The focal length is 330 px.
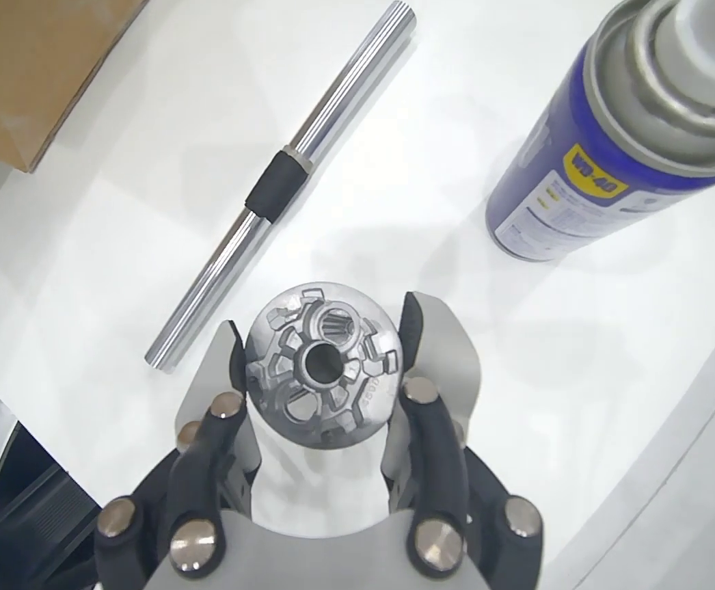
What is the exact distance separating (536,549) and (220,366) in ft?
0.294

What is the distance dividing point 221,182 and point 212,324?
0.083 meters

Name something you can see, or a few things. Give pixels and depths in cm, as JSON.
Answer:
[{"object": "metal rod", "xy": [286, 176], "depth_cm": 16.4}, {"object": "spray can", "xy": [596, 141], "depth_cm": 7.4}]

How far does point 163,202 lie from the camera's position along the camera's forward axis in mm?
193

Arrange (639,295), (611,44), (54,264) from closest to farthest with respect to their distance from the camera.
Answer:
1. (611,44)
2. (639,295)
3. (54,264)

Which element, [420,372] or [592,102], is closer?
[592,102]

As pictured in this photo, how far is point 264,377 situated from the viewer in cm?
10.8

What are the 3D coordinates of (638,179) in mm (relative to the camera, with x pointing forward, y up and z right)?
(73, 25, 62)

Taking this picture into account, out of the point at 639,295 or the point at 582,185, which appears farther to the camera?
the point at 639,295

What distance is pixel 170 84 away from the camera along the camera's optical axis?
0.197 metres

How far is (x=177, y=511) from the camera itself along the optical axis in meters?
0.060

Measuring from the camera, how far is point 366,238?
17.2 centimetres

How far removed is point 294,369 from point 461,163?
13.0 centimetres

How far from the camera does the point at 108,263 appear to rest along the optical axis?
198mm

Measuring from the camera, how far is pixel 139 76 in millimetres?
201

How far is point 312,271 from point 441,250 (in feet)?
0.221

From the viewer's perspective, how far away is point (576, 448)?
149 mm

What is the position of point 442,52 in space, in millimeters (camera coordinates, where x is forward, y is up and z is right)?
(171, 126, 45)
